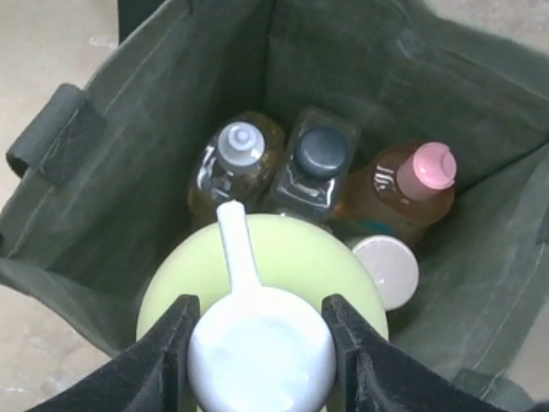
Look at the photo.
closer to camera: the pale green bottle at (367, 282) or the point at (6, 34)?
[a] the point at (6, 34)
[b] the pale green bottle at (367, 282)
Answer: b
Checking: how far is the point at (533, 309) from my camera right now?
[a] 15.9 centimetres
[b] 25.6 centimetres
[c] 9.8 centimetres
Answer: b
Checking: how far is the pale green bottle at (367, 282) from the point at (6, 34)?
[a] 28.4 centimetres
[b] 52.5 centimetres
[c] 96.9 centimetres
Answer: b
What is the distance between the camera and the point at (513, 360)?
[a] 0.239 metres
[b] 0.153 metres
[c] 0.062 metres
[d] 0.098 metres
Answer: a
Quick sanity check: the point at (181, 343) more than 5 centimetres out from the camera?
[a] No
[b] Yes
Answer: b
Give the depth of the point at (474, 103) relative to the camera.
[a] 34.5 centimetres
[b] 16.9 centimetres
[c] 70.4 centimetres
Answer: a
